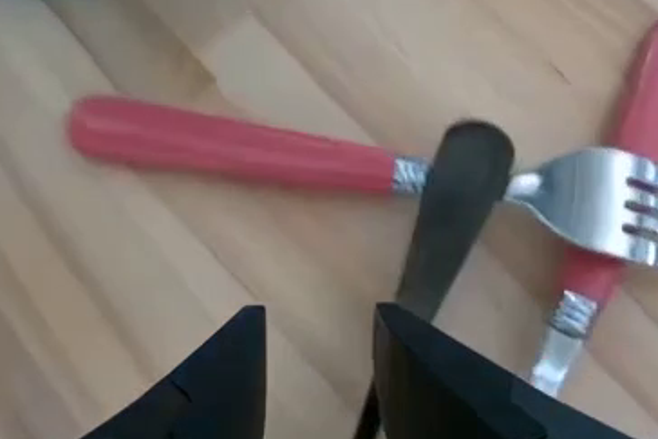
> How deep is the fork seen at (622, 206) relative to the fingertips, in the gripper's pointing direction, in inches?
1.6 in
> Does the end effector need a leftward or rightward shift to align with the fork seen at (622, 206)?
right
